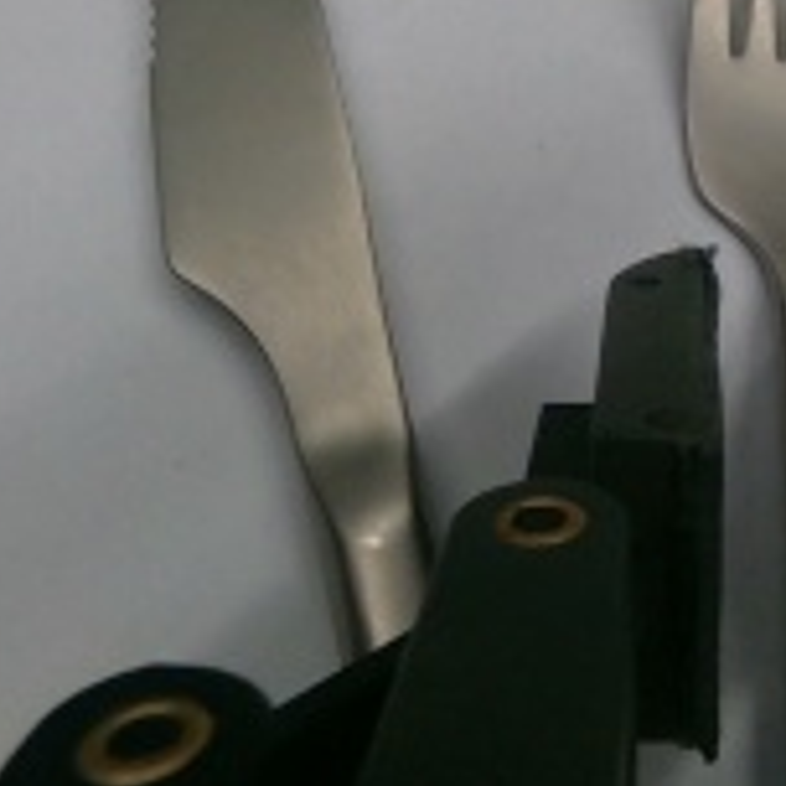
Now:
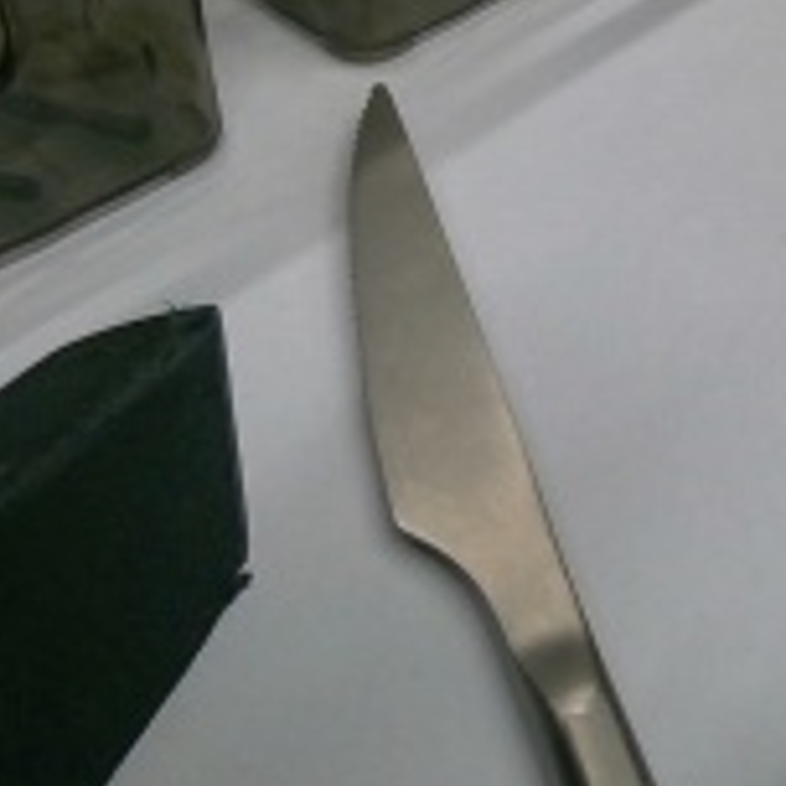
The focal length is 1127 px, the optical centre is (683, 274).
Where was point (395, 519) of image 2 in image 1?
[172, 260]
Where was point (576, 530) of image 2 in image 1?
[417, 289]
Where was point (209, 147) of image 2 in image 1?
out of view
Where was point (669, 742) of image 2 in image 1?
hidden
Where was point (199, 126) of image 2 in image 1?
out of view
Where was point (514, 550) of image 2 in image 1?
[322, 313]
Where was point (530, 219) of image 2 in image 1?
out of view
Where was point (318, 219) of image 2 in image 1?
out of view
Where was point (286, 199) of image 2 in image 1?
out of view
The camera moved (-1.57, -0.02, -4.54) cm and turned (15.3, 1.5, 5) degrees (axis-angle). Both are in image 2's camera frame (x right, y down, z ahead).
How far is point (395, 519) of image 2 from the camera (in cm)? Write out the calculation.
Same point in image 1: (172, 260)
Lens distortion: small
Without the rotation = (172, 260) rotated by (-15.3, -1.5, -5) degrees = (129, 618)
Disparity in x = 129 − 395 = -266 px
Pixels from centre = 129 − 683 = -554 px
Depth = (focal length × move right − pixels from centre × move ahead) ÷ disparity = (1127 × (-1.57) − (-554) × (-4.54)) ÷ (-266) = (-1769.39 − 2515.16) ÷ (-266) = -4284.55 ÷ (-266) = 16.1 cm
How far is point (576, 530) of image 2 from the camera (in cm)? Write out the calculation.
Same point in image 1: (417, 289)
Lens distortion: small
Without the rotation = (417, 289) rotated by (-15.3, -1.5, -5) degrees = (389, 626)
Disparity in x = 389 − 576 = -187 px
Pixels from centre = 389 − 683 = -294 px
Depth = (focal length × move right − pixels from centre × move ahead) ÷ disparity = (1127 × (-1.57) − (-294) × (-4.54)) ÷ (-187) = (-1769.39 − 1334.76) ÷ (-187) = -3104.15 ÷ (-187) = 16.6 cm
